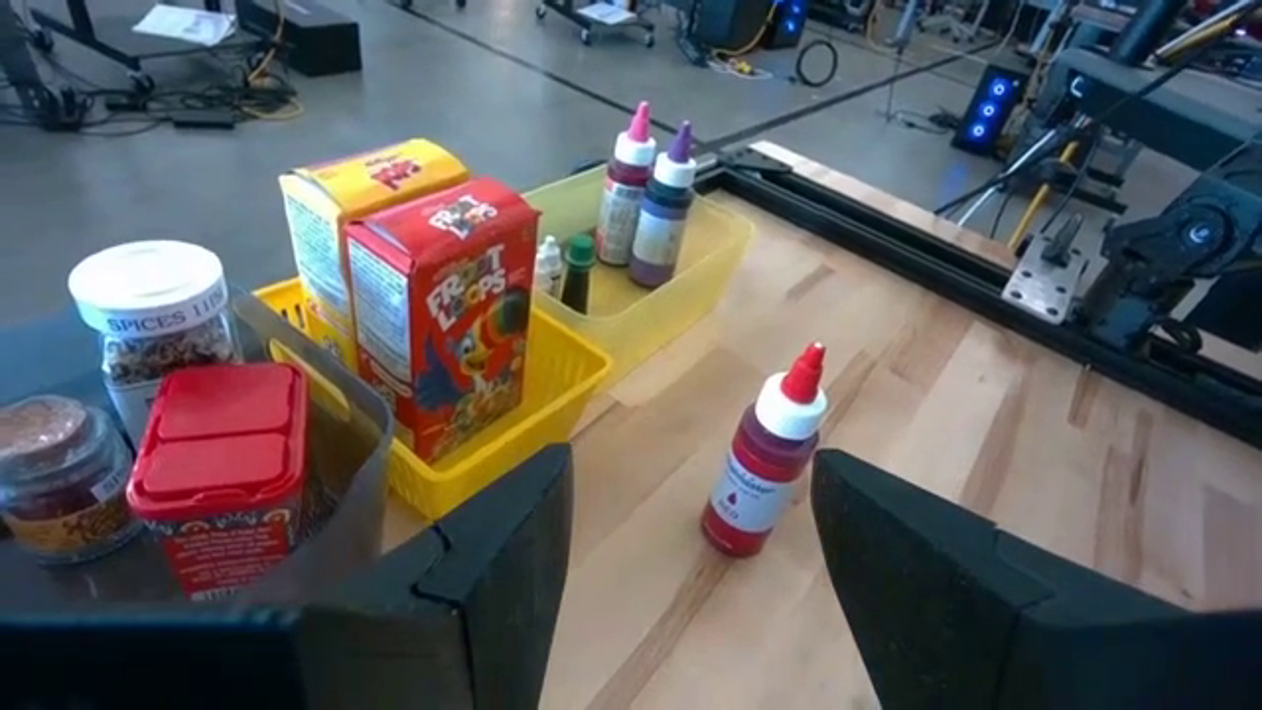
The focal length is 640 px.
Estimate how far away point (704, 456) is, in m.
0.360
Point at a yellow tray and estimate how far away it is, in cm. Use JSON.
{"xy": [566, 363], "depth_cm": 33.3}
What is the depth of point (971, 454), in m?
0.403
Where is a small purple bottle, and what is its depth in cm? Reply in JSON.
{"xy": [667, 196], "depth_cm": 43.1}
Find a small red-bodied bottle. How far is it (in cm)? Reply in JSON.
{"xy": [777, 432], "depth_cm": 26.2}
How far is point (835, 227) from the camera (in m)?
0.596
